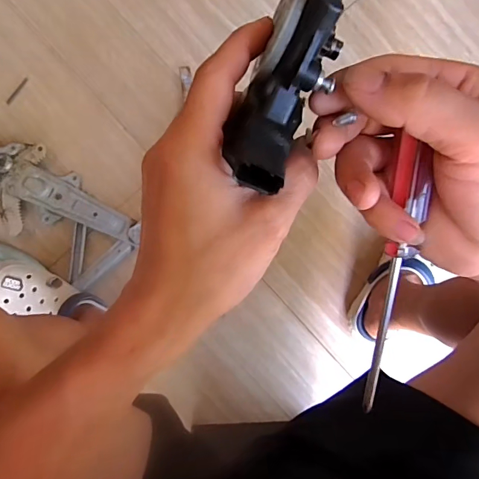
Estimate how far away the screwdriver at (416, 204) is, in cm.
23.5
